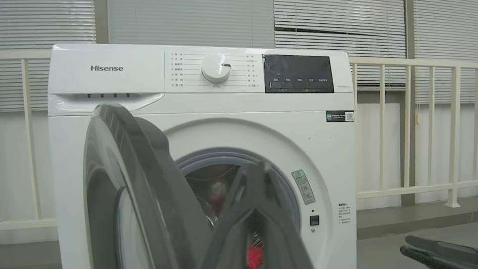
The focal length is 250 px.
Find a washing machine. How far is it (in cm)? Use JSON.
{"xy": [229, 106], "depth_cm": 46.7}
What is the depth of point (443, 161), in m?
1.382
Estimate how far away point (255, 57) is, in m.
0.488
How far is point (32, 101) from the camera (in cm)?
96.3
